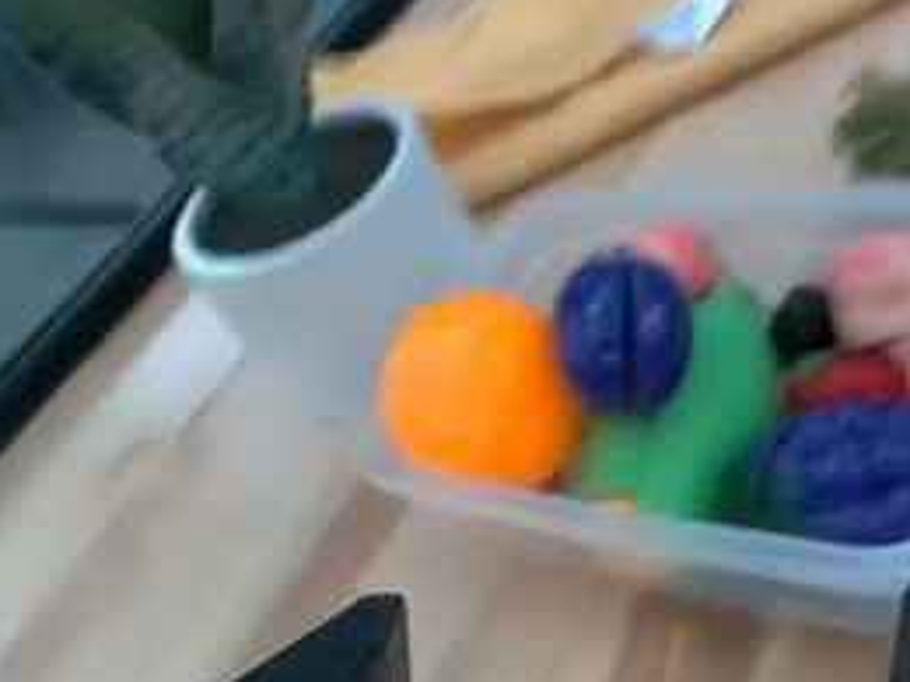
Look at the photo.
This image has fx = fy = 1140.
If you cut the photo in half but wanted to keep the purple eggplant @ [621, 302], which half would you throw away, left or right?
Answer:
left
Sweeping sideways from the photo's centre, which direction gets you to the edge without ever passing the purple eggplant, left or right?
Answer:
left
